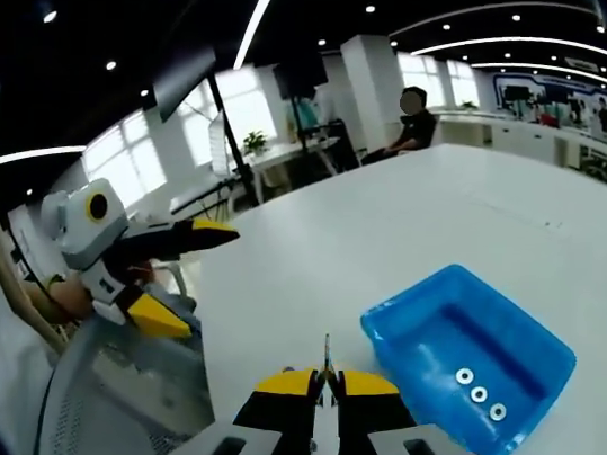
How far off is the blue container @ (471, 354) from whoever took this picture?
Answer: about 16cm
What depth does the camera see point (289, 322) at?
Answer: about 28cm
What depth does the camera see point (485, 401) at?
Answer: about 11cm
